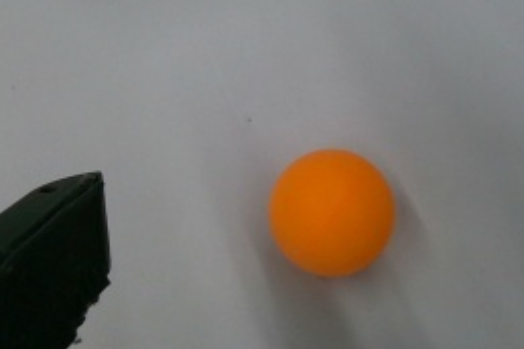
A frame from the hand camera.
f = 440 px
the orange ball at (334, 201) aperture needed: 37 millimeters.
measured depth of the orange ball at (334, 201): 126 millimeters.
